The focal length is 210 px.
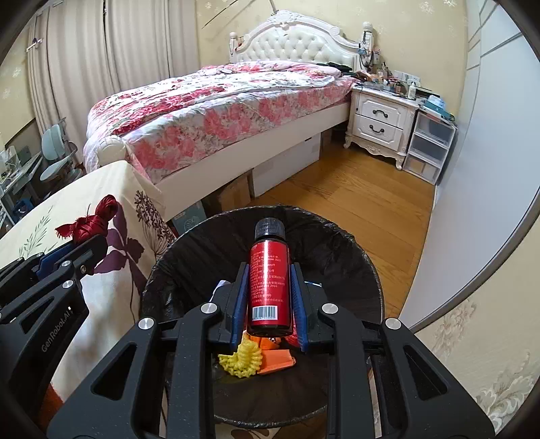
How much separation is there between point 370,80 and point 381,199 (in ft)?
3.404

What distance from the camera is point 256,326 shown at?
0.089 m

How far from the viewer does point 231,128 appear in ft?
2.513

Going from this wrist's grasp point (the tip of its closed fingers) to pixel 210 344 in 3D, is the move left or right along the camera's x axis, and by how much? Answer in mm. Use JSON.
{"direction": "left", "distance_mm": 23}

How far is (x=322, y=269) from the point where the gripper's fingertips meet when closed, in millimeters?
187

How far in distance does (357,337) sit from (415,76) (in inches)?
81.70

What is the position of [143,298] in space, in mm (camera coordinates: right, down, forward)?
(-142, 90, 189)

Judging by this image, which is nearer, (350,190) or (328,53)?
(350,190)

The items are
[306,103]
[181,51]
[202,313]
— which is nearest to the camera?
[202,313]

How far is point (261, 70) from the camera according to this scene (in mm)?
1378

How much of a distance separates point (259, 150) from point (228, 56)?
8.020ft

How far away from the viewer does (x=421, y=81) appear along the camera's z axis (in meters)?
1.149

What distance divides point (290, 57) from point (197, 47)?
162.9 cm

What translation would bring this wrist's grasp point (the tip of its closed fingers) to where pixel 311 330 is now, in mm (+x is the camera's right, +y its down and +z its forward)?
(14, 5, -61)

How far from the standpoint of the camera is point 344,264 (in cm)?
25.6

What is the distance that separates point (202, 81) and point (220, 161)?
66.9 centimetres

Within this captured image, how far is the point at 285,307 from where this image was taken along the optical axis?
95mm

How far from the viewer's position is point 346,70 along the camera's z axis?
1318 millimetres

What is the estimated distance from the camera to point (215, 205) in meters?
0.974

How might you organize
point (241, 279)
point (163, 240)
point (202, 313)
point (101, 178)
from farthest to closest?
point (163, 240) → point (101, 178) → point (241, 279) → point (202, 313)

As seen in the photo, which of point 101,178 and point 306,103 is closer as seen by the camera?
point 101,178

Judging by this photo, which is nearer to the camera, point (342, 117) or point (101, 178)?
point (101, 178)

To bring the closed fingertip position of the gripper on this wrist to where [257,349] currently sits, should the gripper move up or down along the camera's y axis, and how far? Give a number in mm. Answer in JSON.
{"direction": "down", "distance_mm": 123}

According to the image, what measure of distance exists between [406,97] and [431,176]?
0.655 m

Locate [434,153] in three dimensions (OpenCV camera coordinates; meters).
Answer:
(1.249, -0.494, 1.165)

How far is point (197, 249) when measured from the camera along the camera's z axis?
0.273 m

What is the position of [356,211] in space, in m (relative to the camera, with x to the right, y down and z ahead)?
(0.479, -0.035, 1.098)
